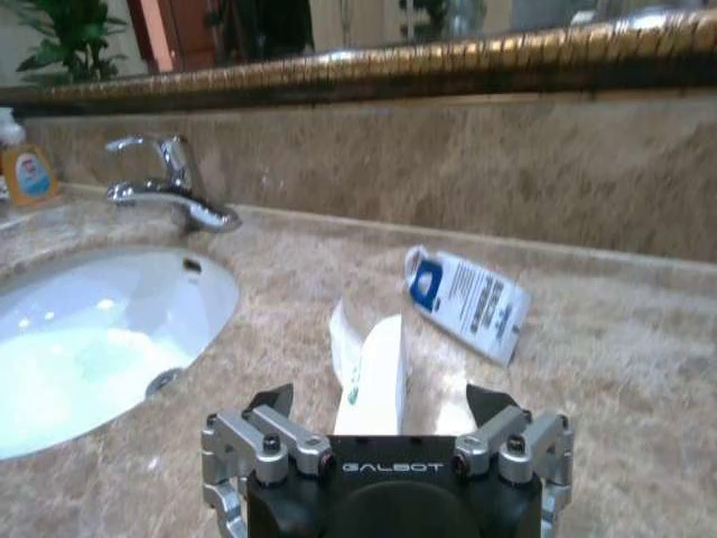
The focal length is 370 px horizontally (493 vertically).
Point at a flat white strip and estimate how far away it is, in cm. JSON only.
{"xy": [371, 371], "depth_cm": 25.5}
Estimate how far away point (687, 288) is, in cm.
34.4
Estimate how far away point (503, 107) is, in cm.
40.8
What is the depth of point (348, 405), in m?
0.250
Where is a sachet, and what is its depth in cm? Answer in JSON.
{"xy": [471, 300], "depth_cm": 32.1}
